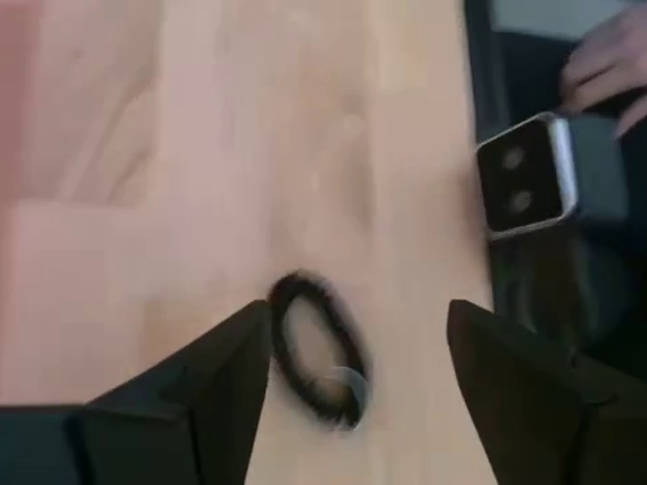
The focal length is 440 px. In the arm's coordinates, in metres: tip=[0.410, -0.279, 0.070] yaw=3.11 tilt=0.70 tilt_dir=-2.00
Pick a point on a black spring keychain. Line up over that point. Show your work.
Black spring keychain: pixel (318, 346)
Going straight down, the gripper lands at: (298, 342)
Gap right in the image ≈ 0.009 m
Gap up in the image ≈ -0.002 m
Image right, in the arm's axes = (cos(yaw), sin(yaw)) = (cos(3.11), sin(3.11)) = (-1.000, 0.032)
Image up, in the arm's axes = (-sin(yaw), cos(yaw)) = (-0.032, -1.000)
Move = gap right * image right + gap up * image up = 0.009 * (-1.000, 0.032) + (-0.002) * (-0.032, -1.000) = (-0.009, 0.002) m
Target = tip + move = (0.410, -0.279) + (-0.009, 0.002) = (0.401, -0.277) m
Distance to move = sqrt((-0.009)^2 + 0.002^2) = 0.009 m
Lined up to begin with (within 0.02 m)? 0.009 < 0.02, so yes
